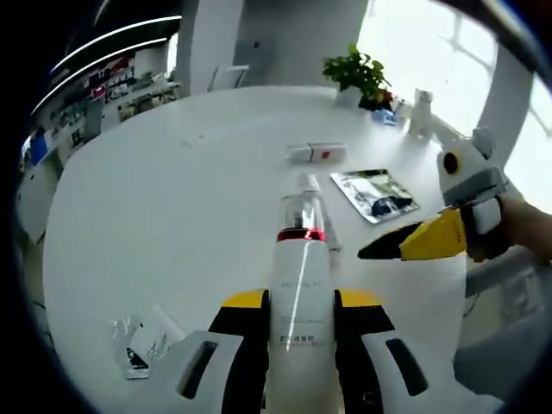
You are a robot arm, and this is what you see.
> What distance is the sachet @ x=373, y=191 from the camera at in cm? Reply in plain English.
About 28.7 cm from the camera.
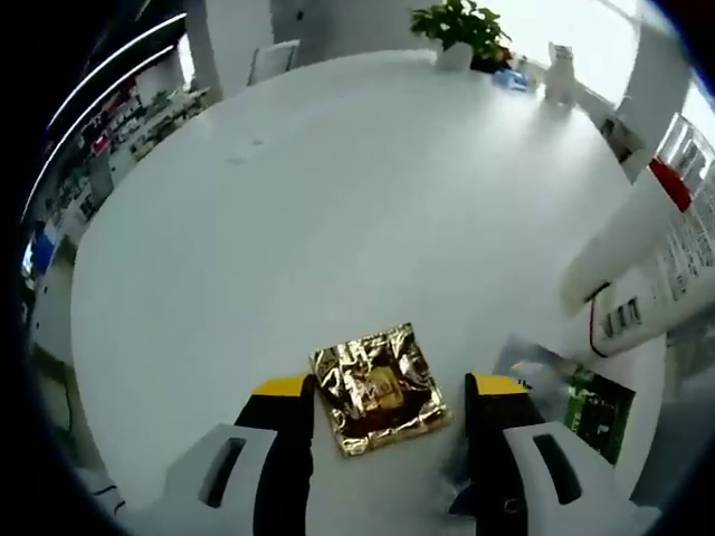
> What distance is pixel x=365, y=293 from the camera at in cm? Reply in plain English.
About 14.7 cm from the camera.
